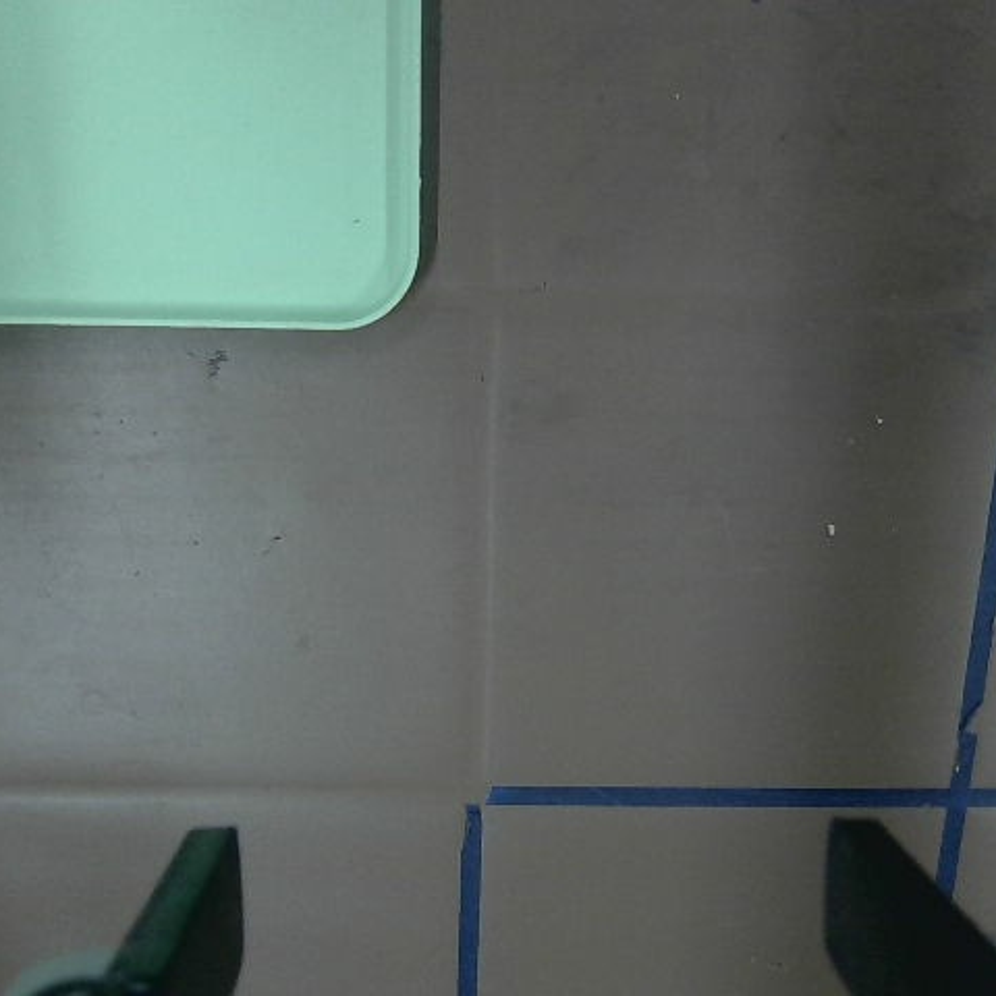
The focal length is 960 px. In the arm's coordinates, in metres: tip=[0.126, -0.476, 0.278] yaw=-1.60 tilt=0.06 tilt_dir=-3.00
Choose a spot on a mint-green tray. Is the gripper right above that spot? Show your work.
Mint-green tray: pixel (7, 160)
Where the gripper would land: (481, 530)
Offset right in the picture ≈ -0.193 m
Offset up in the picture ≈ 0.161 m
Picture right, in the arm's axes = (cos(yaw), sin(yaw)) = (cos(-1.60), sin(-1.60)) = (-0.029, -1.000)
Picture up, in the arm's axes = (-sin(yaw), cos(yaw)) = (1.000, -0.029)
Move = offset right * picture right + offset up * picture up = -0.193 * (-0.029, -1.000) + 0.161 * (1.000, -0.029) = (0.167, 0.188) m
Target = tip + move = (0.126, -0.476) + (0.167, 0.188) = (0.293, -0.288) m
Distance to move = sqrt(0.167^2 + 0.188^2) = 0.251 m
Lined up (within 0.02 m)? 0.251 >= 0.02, so no
